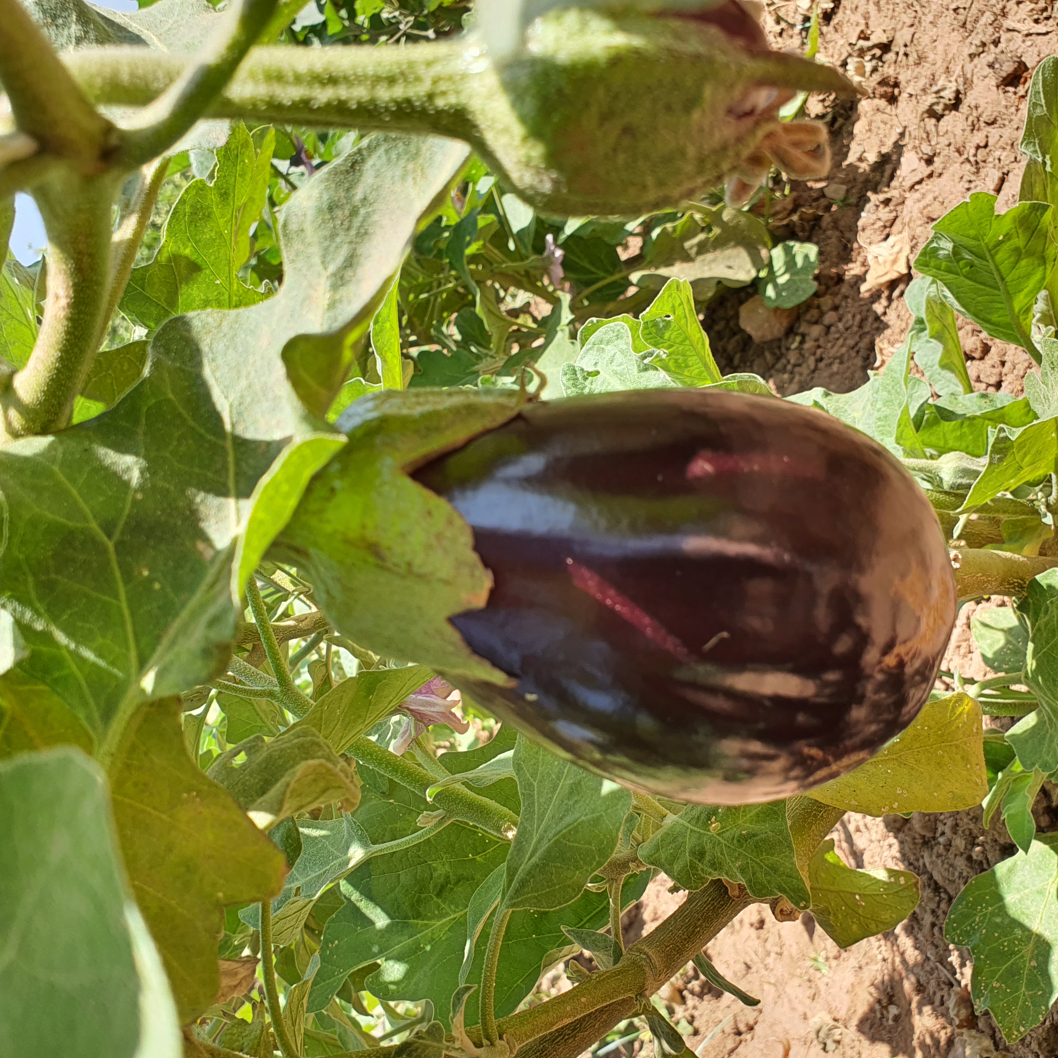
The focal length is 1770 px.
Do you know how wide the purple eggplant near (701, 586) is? 8.5cm
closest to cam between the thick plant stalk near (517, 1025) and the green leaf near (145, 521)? the green leaf
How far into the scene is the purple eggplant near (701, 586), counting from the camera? 36.0cm
